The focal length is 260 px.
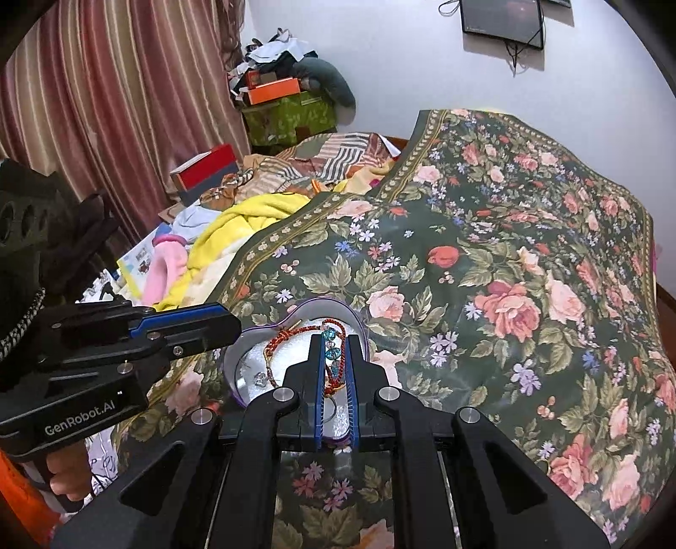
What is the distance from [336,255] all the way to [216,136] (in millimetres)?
1620

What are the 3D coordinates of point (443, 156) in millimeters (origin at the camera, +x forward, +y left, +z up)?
(447, -230, 247)

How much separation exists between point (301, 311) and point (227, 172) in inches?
41.51

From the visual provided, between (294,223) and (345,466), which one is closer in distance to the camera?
(345,466)

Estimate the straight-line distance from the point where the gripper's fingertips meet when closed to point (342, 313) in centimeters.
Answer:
5.6

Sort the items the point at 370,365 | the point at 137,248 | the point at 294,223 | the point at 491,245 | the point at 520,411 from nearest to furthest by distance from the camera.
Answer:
the point at 370,365 → the point at 520,411 → the point at 491,245 → the point at 294,223 → the point at 137,248

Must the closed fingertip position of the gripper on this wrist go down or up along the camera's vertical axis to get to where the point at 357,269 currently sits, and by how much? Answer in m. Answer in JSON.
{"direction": "up", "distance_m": 0.046}

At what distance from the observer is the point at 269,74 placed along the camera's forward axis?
108.7 centimetres

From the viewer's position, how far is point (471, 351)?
168 mm

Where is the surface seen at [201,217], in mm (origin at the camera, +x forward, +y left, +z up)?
(655, 358, 174)

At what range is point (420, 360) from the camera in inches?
7.23

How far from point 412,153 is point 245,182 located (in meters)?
0.552

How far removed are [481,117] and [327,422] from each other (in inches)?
28.00

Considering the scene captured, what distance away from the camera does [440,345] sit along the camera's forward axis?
0.605 feet

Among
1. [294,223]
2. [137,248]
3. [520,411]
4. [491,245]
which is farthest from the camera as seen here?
[137,248]

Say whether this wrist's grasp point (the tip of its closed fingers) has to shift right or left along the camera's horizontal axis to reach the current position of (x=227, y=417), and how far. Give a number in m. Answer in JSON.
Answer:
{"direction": "left", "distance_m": 0.033}

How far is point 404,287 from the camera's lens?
22.2 cm

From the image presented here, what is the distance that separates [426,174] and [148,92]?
1.651 metres

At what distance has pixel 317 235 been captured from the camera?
0.276 m

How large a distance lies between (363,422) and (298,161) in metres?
1.002

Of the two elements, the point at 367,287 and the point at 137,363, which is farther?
the point at 367,287

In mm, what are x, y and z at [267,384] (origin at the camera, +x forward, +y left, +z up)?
(159, 41, -69)

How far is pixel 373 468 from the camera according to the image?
0.134m

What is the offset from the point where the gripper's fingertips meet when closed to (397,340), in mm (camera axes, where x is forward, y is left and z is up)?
(67, -52, -11)

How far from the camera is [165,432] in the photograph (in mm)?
172

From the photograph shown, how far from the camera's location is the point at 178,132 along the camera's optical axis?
123.7 cm

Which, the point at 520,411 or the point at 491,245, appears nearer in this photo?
the point at 520,411
